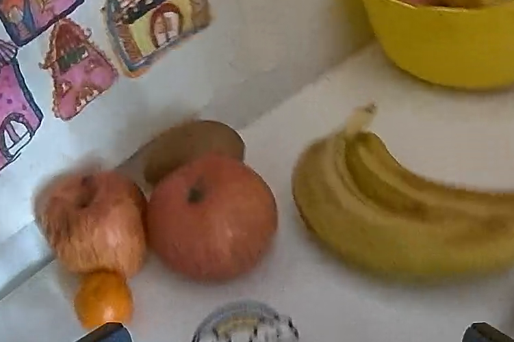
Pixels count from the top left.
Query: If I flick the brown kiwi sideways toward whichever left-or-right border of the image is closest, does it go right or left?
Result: Left
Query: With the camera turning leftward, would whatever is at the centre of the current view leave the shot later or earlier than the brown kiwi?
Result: Earlier
